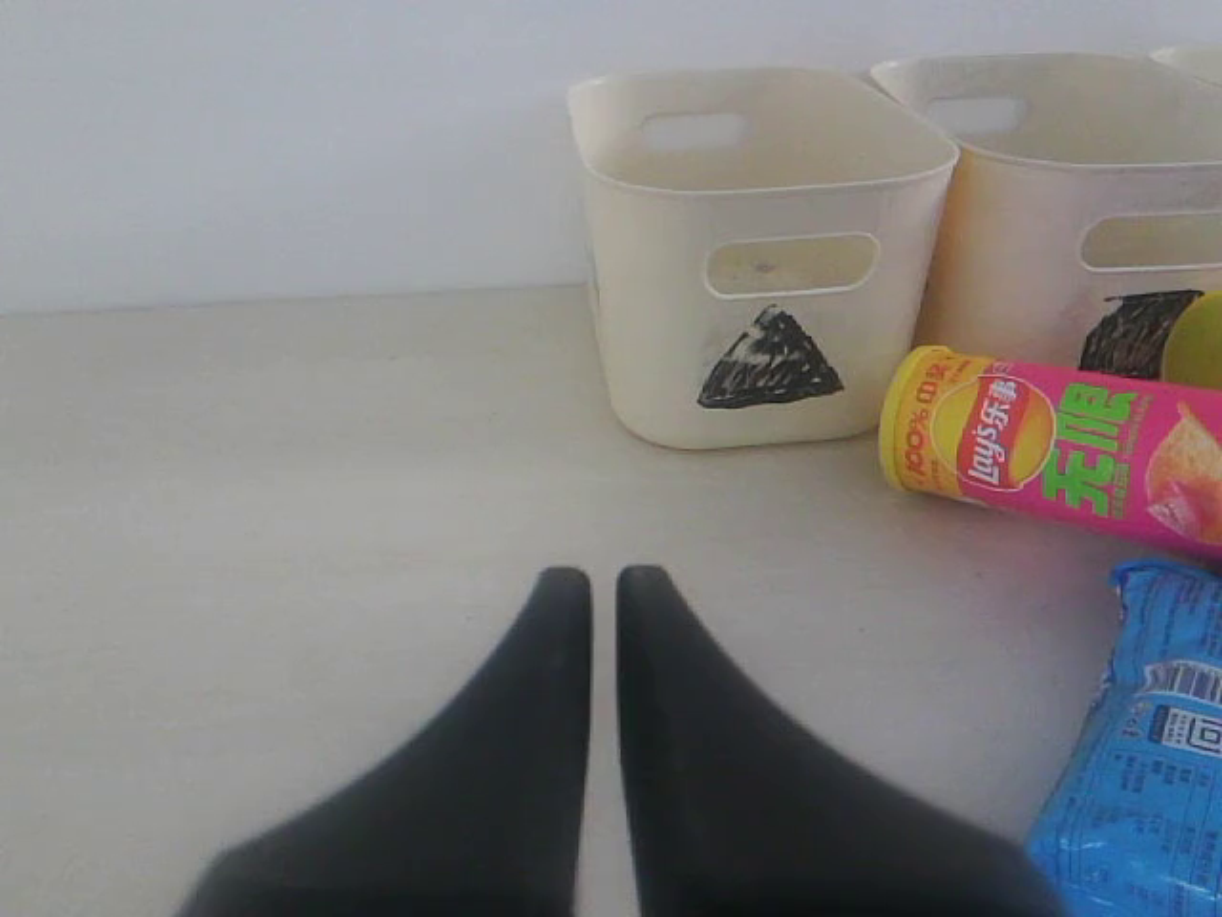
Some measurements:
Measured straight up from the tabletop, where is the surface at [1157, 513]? Its height is 72 mm.
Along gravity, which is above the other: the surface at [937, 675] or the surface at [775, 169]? It's the surface at [775, 169].
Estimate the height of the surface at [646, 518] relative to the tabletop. Its height is 0 mm.
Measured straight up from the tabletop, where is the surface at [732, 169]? Its height is 79 mm.
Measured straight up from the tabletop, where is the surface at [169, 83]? Its height is 151 mm.
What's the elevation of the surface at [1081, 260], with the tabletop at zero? Its height is 101 mm.
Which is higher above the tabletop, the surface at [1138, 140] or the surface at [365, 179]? It's the surface at [1138, 140].
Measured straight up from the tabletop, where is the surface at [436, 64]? It's 156 mm up.
